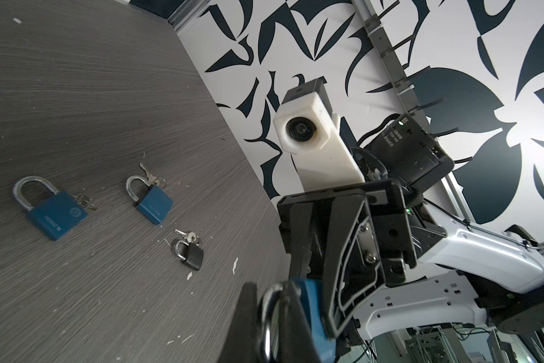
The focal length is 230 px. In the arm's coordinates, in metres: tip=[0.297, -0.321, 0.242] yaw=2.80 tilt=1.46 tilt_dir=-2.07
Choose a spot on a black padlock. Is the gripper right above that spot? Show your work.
Black padlock: pixel (190, 257)
Where the gripper would land: below the image
Gap right in the image ≈ 0.107 m
Gap up in the image ≈ 0.154 m
Image right, in the arm's axes = (cos(yaw), sin(yaw)) = (cos(2.80), sin(2.80)) = (-0.942, 0.335)
Image up, in the arm's axes = (-sin(yaw), cos(yaw)) = (-0.335, -0.942)
Move = gap right × image right + gap up × image up = 0.107 × (-0.942, 0.335) + 0.154 × (-0.335, -0.942) = (-0.152, -0.109) m
Target = tip + move = (0.297, -0.321) + (-0.152, -0.109) = (0.145, -0.430) m
Length of the move = √((-0.152)² + (-0.109)²) = 0.187 m
Lined up (within 0.02 m)? 0.187 ≥ 0.02, so no
